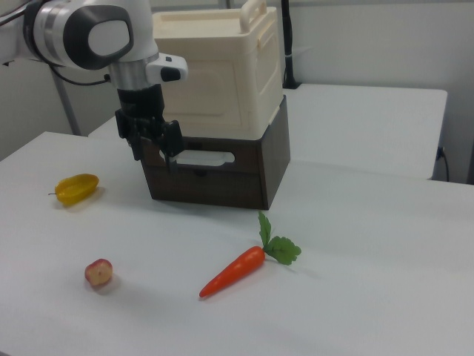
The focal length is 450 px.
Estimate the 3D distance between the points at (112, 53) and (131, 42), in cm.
4.3
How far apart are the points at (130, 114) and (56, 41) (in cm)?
18.3
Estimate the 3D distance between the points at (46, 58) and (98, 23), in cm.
11.1
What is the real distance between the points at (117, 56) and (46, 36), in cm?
10.0
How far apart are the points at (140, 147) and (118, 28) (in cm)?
28.2
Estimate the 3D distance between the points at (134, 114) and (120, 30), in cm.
15.9
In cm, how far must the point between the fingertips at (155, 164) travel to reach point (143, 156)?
4.4
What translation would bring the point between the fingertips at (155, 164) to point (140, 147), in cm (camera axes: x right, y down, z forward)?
-3.3, -3.3, 1.5
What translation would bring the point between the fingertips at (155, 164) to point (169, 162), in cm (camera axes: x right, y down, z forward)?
3.2, -0.1, -4.4
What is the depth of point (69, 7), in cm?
62.6
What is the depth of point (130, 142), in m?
0.863
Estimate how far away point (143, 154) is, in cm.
89.6
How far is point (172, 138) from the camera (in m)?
0.785
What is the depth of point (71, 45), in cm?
62.0
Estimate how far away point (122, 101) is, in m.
0.775
